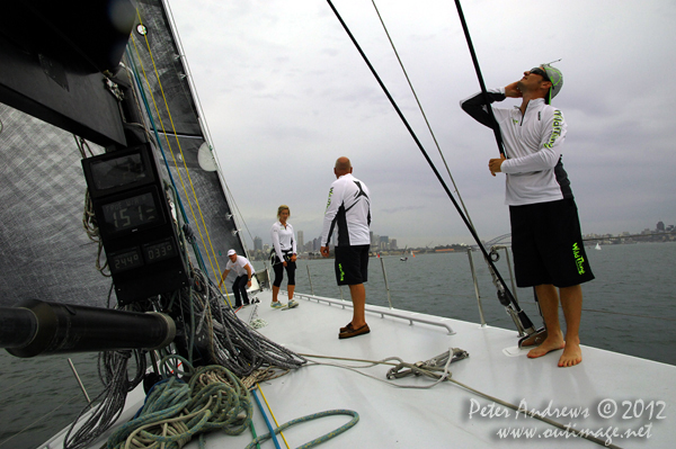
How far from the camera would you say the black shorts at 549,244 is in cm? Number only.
247
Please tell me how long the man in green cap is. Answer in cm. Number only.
183
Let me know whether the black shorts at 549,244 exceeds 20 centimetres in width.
Yep
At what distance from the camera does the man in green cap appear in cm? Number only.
252
